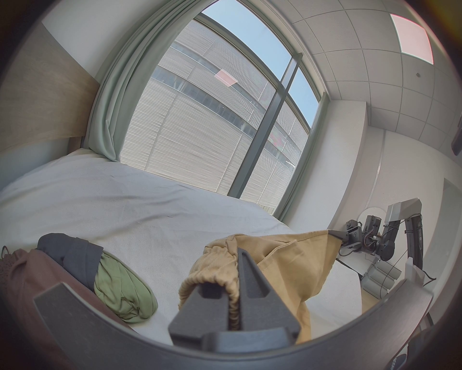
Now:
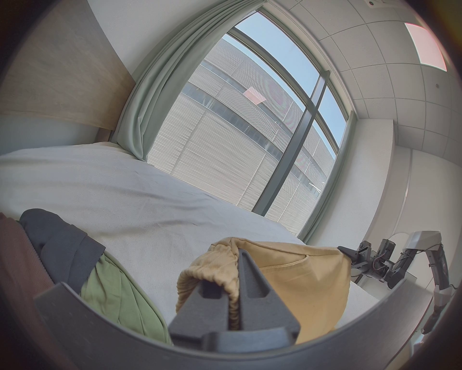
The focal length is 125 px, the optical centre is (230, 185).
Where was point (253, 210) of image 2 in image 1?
[229, 192]
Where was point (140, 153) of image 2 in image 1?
[112, 154]
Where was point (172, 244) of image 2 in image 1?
[151, 236]
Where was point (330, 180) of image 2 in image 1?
[301, 159]
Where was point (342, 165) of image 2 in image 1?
[314, 145]
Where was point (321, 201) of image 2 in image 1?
[293, 180]
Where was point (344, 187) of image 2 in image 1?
[315, 166]
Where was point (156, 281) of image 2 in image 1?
[142, 265]
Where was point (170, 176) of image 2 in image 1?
[144, 173]
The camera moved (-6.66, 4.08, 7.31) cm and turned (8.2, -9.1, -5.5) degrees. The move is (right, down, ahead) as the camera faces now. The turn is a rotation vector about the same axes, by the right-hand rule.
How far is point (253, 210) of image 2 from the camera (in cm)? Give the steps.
Match in image 1: (229, 192)
Lens distortion: small
Without the rotation = (229, 192) rotated by (-8.2, 9.1, 5.5) degrees = (248, 211)
Parallax in x = 248 − 253 = -5 px, too small to triangulate
Depth ≈ 149.0 cm
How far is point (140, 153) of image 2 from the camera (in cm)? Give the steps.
Match in image 1: (112, 154)
Lens distortion: too large to triangulate
Depth ≈ 75.9 cm
